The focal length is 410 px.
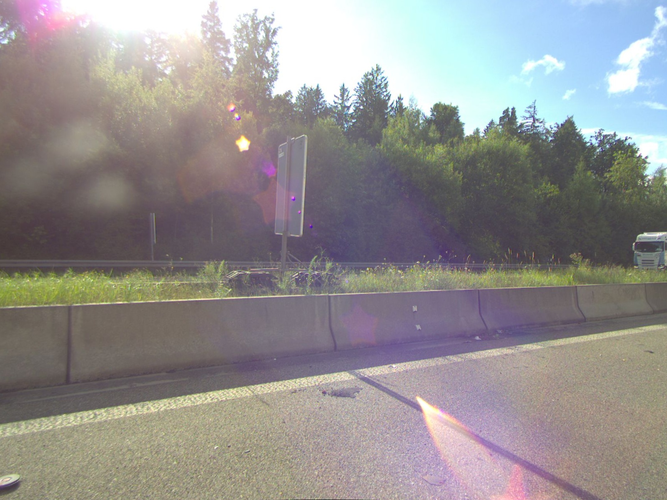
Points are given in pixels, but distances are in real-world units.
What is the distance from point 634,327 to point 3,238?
27633 mm

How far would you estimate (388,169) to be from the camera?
34.7 meters

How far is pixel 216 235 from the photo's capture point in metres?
26.4

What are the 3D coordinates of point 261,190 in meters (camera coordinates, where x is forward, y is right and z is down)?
(27.86, -4.93, -3.91)

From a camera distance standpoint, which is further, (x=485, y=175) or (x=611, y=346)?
(x=485, y=175)

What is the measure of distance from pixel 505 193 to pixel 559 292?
3345cm

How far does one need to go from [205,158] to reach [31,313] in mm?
24344

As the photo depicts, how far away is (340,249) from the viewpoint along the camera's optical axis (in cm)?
3332

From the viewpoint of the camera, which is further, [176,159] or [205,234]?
[205,234]

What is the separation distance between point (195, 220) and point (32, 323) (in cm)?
2422

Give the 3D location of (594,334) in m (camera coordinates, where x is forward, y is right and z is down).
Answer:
(7.83, 4.96, 1.55)

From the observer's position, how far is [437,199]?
36422mm

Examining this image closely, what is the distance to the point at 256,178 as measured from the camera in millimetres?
26935

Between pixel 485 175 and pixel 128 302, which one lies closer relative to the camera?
pixel 128 302

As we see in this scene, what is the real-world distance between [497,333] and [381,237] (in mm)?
26269

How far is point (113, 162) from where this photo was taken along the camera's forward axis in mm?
23721

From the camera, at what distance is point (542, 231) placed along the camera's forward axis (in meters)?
48.2

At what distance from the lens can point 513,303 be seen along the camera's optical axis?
8.97 meters

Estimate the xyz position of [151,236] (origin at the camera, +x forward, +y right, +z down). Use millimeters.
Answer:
(22464, -10018, -706)

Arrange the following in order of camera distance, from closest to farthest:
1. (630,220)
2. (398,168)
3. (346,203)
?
(346,203)
(398,168)
(630,220)

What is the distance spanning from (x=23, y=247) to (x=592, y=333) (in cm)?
2613

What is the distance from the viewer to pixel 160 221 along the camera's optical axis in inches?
1127

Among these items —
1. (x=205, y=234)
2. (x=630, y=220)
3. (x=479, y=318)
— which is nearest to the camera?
(x=479, y=318)
